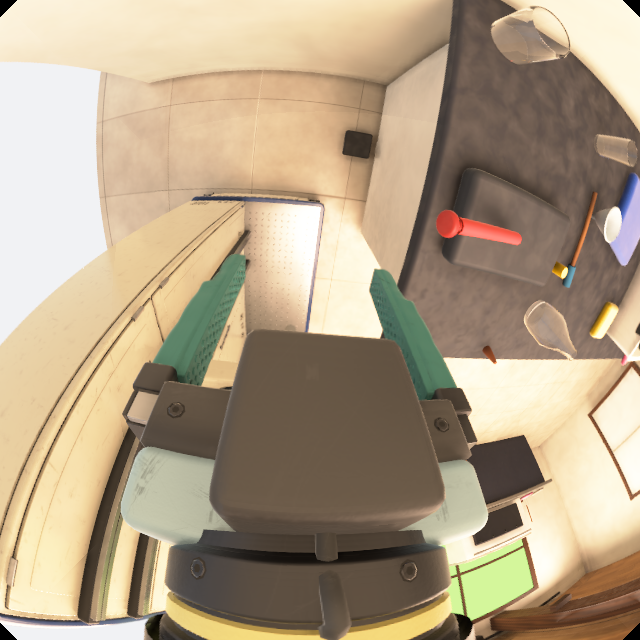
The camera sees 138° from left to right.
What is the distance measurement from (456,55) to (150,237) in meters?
0.762

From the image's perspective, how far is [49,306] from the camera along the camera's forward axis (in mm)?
297

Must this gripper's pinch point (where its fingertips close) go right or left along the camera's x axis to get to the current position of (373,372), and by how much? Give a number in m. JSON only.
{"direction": "right", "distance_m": 0.016}

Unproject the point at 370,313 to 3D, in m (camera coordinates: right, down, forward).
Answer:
(0.303, -0.039, 1.574)

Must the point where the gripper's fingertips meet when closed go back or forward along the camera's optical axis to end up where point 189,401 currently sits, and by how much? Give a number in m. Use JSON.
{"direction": "back", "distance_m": 0.108}

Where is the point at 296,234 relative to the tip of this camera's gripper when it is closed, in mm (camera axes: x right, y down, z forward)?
(-96, -344, 953)

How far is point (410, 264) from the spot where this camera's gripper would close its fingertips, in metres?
0.319

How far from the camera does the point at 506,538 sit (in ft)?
5.758

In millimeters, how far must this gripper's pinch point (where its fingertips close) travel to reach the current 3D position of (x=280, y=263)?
1071

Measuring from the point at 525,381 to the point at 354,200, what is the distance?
2505mm

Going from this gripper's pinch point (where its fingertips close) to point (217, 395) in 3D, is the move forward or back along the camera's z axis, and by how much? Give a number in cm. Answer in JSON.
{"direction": "back", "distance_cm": 10.5}

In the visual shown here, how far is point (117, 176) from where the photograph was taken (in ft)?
3.245

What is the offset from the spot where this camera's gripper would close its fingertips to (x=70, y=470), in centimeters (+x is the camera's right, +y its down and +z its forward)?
(-27.3, 19.9, 0.1)

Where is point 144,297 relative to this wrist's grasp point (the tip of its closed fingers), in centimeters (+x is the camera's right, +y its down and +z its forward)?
(-28.1, -0.7, 20.3)

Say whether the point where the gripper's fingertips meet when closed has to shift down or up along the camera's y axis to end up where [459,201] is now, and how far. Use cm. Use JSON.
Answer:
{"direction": "up", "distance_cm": 15.0}

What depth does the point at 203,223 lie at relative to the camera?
689 mm

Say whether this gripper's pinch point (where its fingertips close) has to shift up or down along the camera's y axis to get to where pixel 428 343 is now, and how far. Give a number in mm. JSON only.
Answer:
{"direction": "down", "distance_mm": 40}

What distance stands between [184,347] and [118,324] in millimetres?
324

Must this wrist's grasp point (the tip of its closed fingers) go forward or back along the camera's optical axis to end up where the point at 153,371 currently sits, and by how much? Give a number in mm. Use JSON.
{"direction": "back", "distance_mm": 95}

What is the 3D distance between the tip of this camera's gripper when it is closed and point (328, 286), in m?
1.303
